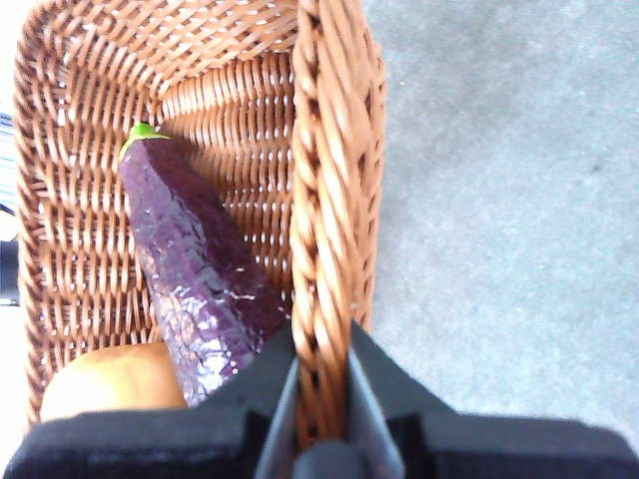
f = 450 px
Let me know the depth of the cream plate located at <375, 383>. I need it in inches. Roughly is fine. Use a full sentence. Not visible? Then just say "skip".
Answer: skip
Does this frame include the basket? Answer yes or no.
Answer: yes
